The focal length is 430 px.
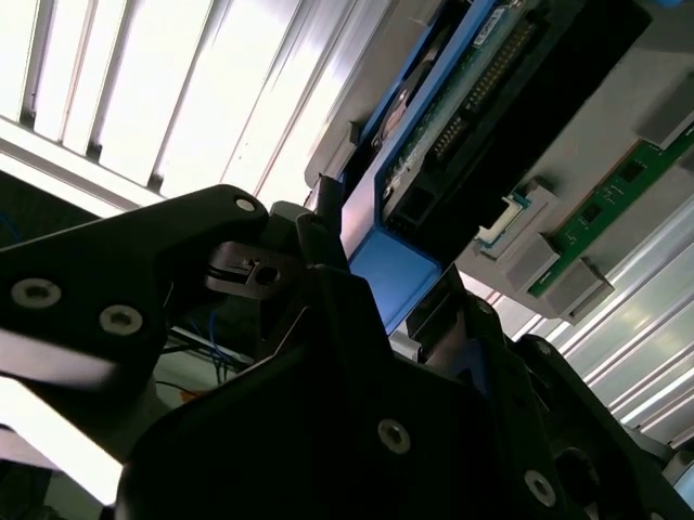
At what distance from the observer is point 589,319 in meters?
0.31

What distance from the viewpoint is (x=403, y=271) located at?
0.372 feet

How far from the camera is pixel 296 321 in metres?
0.09

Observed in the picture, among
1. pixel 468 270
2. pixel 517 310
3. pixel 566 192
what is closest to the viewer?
pixel 566 192

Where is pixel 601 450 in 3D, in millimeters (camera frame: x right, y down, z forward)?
(56, 43, 94)

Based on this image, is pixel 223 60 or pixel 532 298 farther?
pixel 532 298

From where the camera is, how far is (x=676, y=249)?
28.1 centimetres

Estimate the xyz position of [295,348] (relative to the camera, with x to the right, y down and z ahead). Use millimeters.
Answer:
(-10, 17, 81)

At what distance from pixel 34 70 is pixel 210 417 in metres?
0.27

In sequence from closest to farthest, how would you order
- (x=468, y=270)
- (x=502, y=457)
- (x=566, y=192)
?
(x=502, y=457), (x=566, y=192), (x=468, y=270)

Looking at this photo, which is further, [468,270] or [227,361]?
[227,361]

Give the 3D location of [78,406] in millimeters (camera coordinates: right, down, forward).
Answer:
(-39, 22, 61)

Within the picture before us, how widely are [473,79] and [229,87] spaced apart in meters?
0.18

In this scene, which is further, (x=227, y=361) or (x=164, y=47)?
(x=227, y=361)

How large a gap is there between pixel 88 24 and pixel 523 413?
0.27m

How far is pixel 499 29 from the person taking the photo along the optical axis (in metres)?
0.10

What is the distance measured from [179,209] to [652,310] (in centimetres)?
33.7

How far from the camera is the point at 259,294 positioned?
10.6 cm

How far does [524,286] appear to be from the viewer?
0.27 metres

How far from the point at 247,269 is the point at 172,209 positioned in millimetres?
21

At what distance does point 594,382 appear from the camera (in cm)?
34.4

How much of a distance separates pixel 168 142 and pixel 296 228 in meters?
0.18

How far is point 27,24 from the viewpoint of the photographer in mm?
227
